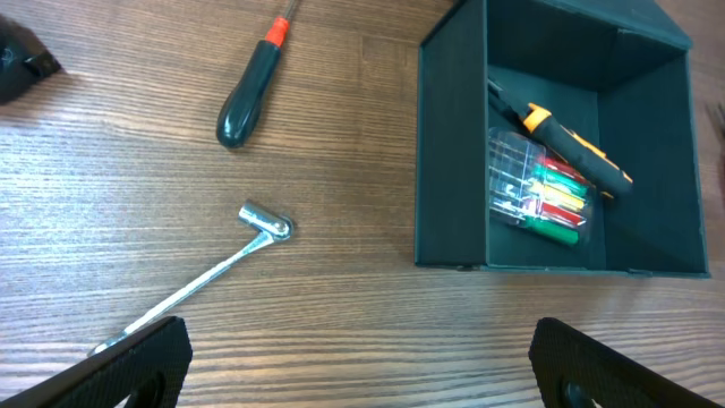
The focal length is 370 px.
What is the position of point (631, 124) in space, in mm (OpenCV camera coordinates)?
(238, -72, 324)

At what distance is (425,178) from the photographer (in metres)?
0.28

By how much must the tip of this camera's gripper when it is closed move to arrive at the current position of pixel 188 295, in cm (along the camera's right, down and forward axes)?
(-10.3, 2.0, 12.1)

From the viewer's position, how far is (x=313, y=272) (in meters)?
0.25

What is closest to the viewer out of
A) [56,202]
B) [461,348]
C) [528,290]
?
[56,202]

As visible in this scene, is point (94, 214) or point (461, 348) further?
point (461, 348)

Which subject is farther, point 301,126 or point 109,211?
point 301,126

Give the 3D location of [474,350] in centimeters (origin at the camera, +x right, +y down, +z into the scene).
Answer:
(8.4, 11.1, 28.0)

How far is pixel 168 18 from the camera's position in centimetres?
23.8

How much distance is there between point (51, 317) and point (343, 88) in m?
0.23

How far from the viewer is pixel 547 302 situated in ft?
1.01

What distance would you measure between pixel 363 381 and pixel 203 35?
25.6 centimetres

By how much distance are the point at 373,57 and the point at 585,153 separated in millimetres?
185

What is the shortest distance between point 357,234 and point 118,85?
0.18 metres

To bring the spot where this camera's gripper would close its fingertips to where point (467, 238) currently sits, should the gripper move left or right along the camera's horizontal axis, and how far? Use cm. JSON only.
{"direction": "right", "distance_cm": 6.3}

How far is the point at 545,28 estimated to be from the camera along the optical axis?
0.28 m

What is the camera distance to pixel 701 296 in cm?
37.5

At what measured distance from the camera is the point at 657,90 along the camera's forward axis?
305mm

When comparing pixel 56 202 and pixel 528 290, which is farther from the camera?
pixel 528 290

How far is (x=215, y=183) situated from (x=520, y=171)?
0.23 meters

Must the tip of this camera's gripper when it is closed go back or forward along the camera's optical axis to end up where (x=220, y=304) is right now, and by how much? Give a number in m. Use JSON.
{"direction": "forward", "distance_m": 0.131}

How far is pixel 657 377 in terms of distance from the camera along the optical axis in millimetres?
63

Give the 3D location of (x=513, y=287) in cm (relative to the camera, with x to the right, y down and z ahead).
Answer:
(12.3, 6.7, 30.0)

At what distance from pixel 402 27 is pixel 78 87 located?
22.9cm

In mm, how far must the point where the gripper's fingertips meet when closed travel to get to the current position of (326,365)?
165

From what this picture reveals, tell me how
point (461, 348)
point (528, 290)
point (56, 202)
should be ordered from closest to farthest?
point (56, 202), point (461, 348), point (528, 290)

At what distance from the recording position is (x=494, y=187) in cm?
28.9
